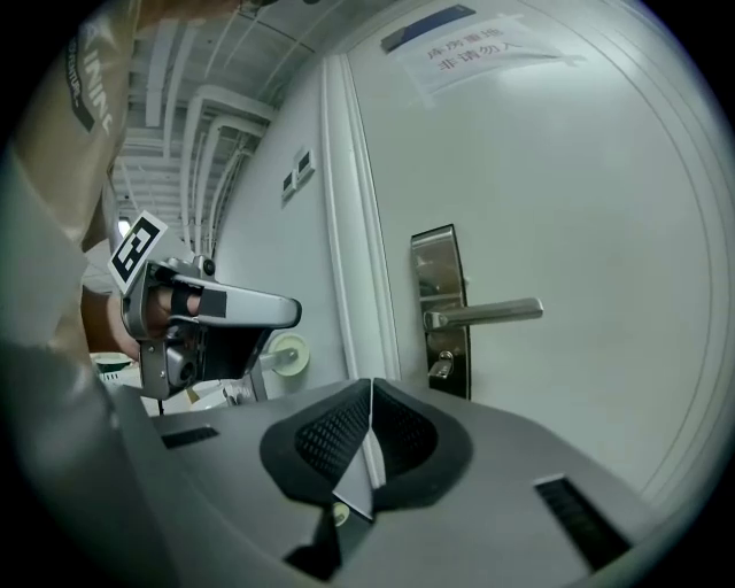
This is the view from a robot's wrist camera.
What is the Euclidean distance between the point at (497,256) and the point at (418,279) in millimetres? Tell me briefly.
Looks like 120 millimeters.
Depth of the point at (281,276) from the viewer in millimetres? Tell me briefly.
It's roughly 593 millimeters from the lens.
Which lies at a shorter distance from the camera: the point at (447,191) or the point at (231,191)? Tell me briefly.
The point at (447,191) is closest.
I'm wondering how far the point at (343,256) is from the point at (447,191). I need it in millimetres. Tell me briefly.
roughly 223 millimeters
For this image, determine the depth of the point at (497,256). I need it in millimetres. Tell me briefly.
199 millimeters, roughly.
540 millimeters — is the point at (418,279) closer than that to the camera?
yes
